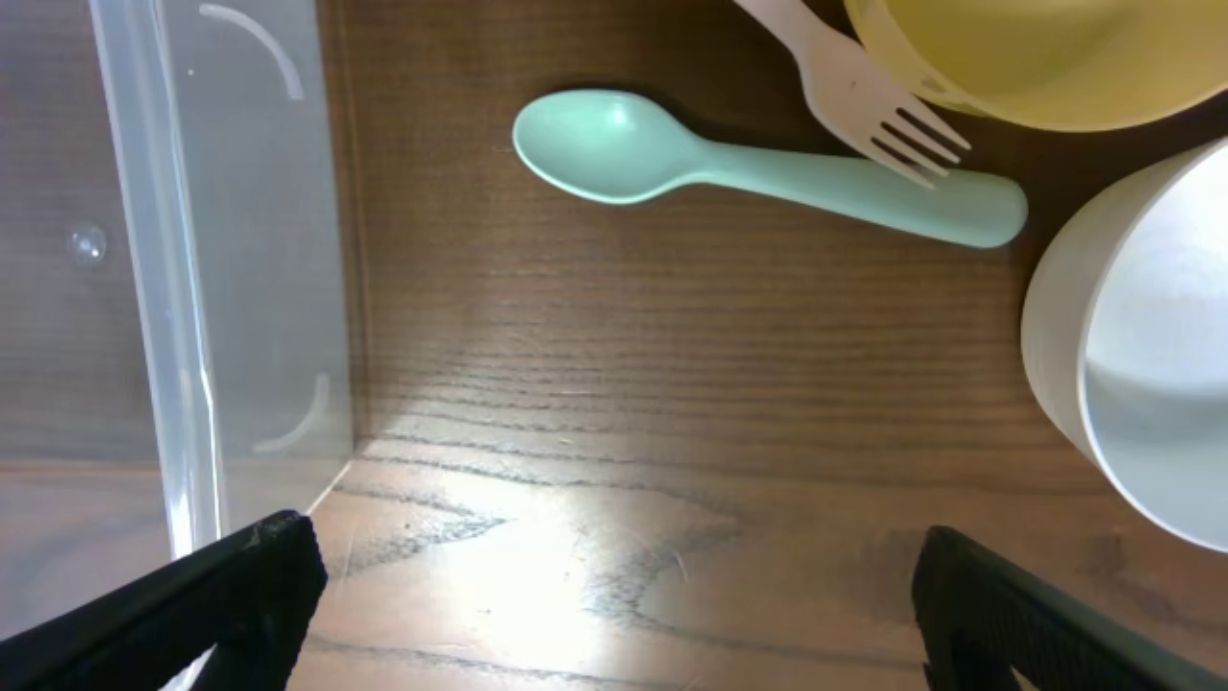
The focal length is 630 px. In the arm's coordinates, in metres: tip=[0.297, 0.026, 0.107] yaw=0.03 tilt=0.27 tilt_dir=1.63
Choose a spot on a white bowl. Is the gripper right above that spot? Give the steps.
White bowl: at (1127, 290)
Where the gripper would land: (612, 388)
Gap right in the image ≈ 0.166 m
Gap up in the image ≈ 0.035 m
Image right, in the arm's axes = (cos(yaw), sin(yaw)) = (cos(0.03), sin(0.03)) = (1.000, 0.030)
Image up, in the arm's axes = (-sin(yaw), cos(yaw)) = (-0.030, 1.000)
Move = gap right × image right + gap up × image up = 0.166 × (1.000, 0.030) + 0.035 × (-0.030, 1.000) = (0.165, 0.040) m
Goal = tip + move = (0.297, 0.026) + (0.165, 0.040) = (0.462, 0.066) m
Distance to move = √(0.165² + 0.040²) = 0.170 m
Lined up (within 0.02 m)? 0.170 ≥ 0.02, so no
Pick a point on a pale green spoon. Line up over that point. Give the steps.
Pale green spoon: at (603, 142)
Where the gripper would land: (612, 388)
Gap right in the image ≈ -0.004 m
Gap up in the image ≈ 0.079 m
Image right, in the arm's axes = (cos(yaw), sin(yaw)) = (cos(0.03), sin(0.03)) = (1.000, 0.030)
Image up, in the arm's axes = (-sin(yaw), cos(yaw)) = (-0.030, 1.000)
Move = gap right × image right + gap up × image up = -0.004 × (1.000, 0.030) + 0.079 × (-0.030, 1.000) = (-0.006, 0.079) m
Goal = tip + move = (0.297, 0.026) + (-0.006, 0.079) = (0.291, 0.105) m
Distance to move = √((-0.006)² + 0.079²) = 0.079 m
Already lined up (within 0.02 m)? 0.079 ≥ 0.02, so no
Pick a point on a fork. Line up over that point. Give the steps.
Fork: at (858, 102)
Where the gripper would land: (612, 388)
Gap right in the image ≈ 0.074 m
Gap up in the image ≈ 0.092 m
Image right, in the arm's axes = (cos(yaw), sin(yaw)) = (cos(0.03), sin(0.03)) = (1.000, 0.030)
Image up, in the arm's axes = (-sin(yaw), cos(yaw)) = (-0.030, 1.000)
Move = gap right × image right + gap up × image up = 0.074 × (1.000, 0.030) + 0.092 × (-0.030, 1.000) = (0.071, 0.094) m
Goal = tip + move = (0.297, 0.026) + (0.071, 0.094) = (0.368, 0.120) m
Distance to move = √(0.071² + 0.094²) = 0.118 m
Already lined up (within 0.02 m)? 0.118 ≥ 0.02, so no
